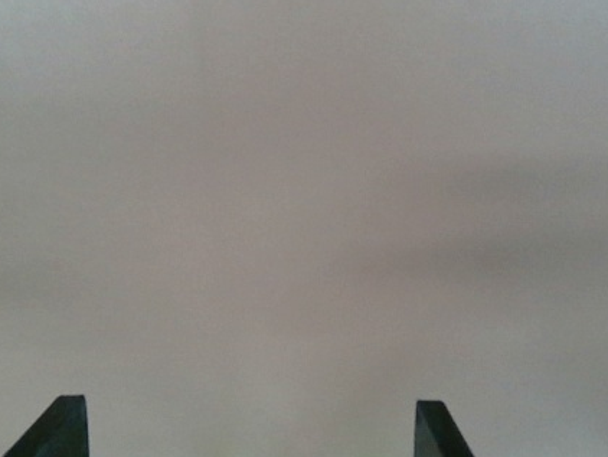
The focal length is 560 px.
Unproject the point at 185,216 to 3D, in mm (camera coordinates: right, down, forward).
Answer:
(-129, -13, 604)

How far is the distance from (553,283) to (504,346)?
0.095m

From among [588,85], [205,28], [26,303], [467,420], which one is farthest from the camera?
[467,420]

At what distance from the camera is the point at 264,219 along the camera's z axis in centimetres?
61.0

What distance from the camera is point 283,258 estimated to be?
2.053 feet

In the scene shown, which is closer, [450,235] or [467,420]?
[450,235]

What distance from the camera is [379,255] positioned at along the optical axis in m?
0.631

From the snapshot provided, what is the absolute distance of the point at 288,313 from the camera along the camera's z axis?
2.129 ft

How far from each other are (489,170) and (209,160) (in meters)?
0.300

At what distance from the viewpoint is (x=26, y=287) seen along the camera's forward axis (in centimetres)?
62.3

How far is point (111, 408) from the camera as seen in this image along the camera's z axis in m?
0.681

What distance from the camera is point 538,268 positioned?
0.646 meters

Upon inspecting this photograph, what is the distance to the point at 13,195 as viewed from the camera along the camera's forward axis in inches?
23.10

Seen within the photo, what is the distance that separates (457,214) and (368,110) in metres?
0.154

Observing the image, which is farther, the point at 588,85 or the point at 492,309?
the point at 492,309

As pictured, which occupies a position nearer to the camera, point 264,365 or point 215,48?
point 215,48

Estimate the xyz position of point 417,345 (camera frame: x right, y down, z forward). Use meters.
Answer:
(0.134, 0.138, 0.671)

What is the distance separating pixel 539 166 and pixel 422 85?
15.9cm

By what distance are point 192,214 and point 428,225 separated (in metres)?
0.260

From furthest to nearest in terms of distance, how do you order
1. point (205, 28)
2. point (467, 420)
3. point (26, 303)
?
point (467, 420) > point (26, 303) > point (205, 28)

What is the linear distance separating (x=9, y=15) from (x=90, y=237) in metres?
0.238

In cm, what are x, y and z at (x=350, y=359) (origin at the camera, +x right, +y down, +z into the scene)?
(5.6, 15.6, 67.4)

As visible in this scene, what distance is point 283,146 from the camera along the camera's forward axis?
1.914 ft
